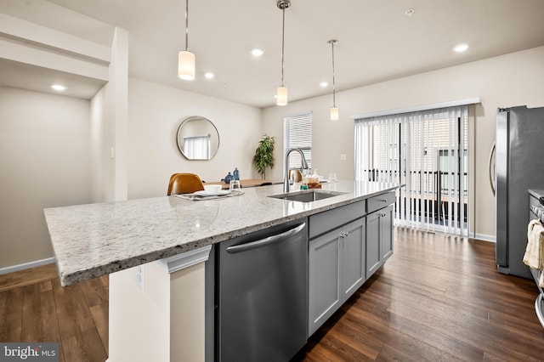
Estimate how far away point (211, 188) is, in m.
1.790
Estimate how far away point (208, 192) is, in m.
1.760
